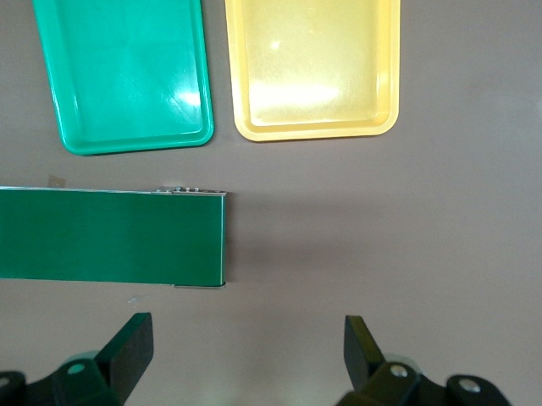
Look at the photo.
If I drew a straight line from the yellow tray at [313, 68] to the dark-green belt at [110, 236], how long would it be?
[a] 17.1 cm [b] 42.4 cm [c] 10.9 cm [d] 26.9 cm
[b]

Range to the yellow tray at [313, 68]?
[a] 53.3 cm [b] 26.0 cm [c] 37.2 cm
[a]

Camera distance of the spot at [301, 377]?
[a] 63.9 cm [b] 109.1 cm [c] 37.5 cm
[a]

